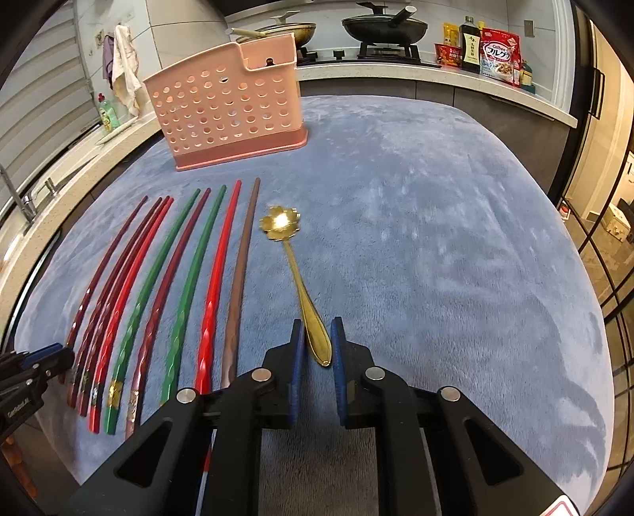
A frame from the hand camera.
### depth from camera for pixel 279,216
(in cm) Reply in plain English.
About 17.5 centimeters.

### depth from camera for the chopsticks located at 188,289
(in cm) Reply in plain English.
About 14.7 centimeters.

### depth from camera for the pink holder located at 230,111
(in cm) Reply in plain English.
About 22.3 centimeters.

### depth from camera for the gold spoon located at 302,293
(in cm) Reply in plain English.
About 14.1 centimeters.

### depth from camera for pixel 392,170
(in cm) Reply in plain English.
About 21.5 centimeters.

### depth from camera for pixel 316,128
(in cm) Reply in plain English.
About 30.6 centimeters.

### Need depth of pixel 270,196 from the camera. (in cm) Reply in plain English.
It's 20.7 centimeters away.

